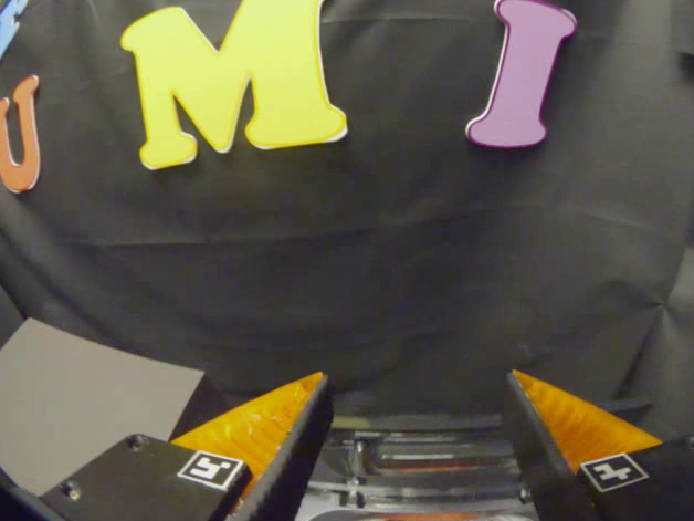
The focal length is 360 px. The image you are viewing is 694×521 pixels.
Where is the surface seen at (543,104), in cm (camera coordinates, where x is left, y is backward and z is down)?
(-29.1, -43.7, -27.8)

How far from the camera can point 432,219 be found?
57.6 centimetres

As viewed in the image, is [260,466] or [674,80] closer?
[260,466]

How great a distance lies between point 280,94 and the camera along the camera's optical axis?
455 millimetres

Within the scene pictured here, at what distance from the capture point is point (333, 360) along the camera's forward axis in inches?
31.74

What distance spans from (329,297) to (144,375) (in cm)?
43.0

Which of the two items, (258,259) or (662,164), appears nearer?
(662,164)

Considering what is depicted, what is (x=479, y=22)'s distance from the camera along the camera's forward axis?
367mm

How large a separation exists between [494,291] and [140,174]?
0.723 m

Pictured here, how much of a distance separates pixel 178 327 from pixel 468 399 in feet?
2.474

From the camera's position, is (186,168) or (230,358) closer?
(186,168)

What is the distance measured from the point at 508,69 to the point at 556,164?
201mm

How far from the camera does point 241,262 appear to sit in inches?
25.50

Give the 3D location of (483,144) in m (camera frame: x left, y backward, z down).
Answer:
(-0.203, -0.488, -0.204)

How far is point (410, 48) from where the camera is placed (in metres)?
0.405

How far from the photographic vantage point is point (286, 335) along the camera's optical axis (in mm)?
760

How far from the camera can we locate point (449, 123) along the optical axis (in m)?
0.473
